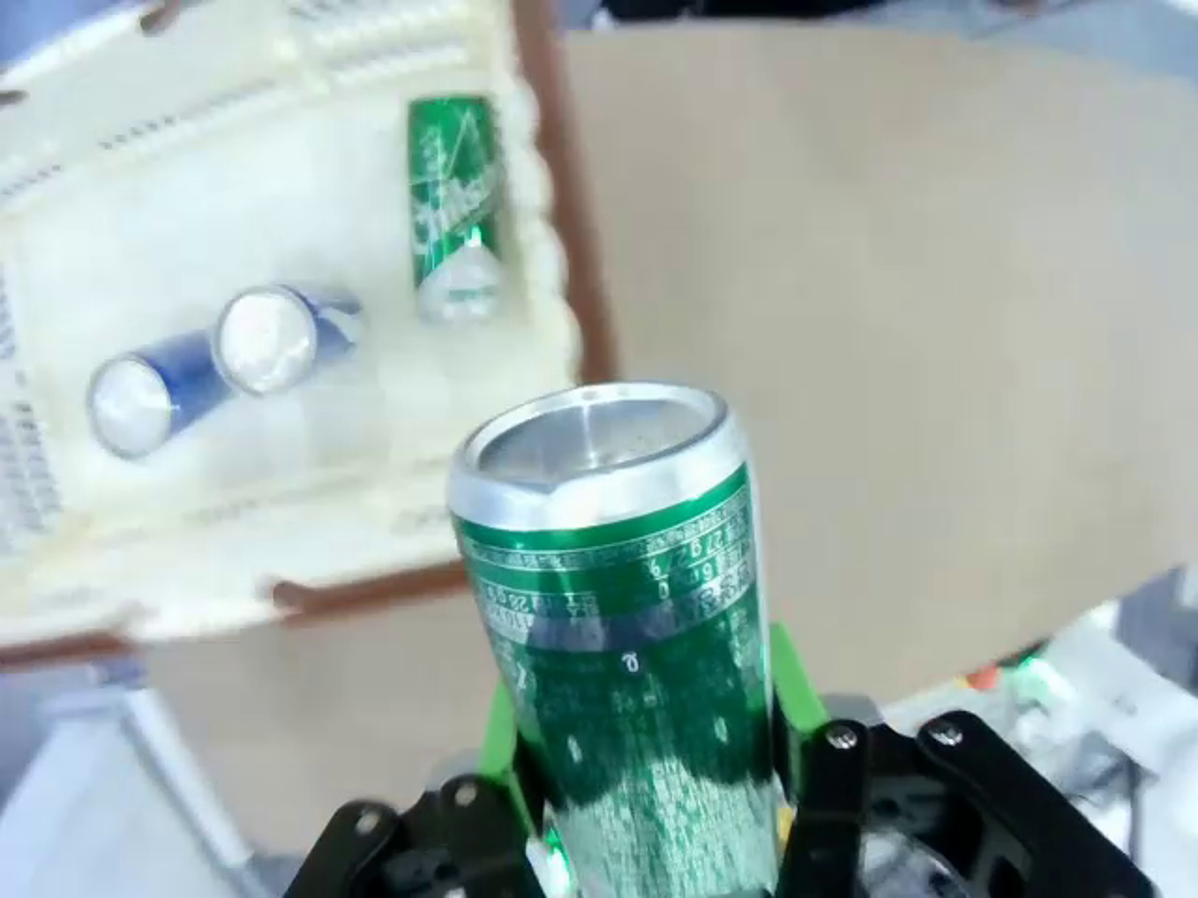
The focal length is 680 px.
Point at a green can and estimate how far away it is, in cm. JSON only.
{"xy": [601, 500], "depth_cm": 9.6}
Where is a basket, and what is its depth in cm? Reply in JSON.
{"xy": [206, 159], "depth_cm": 35.3}
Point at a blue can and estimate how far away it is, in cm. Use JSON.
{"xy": [146, 393], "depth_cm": 27.1}
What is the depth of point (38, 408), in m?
0.360
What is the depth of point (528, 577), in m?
0.101
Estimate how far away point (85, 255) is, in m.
0.352
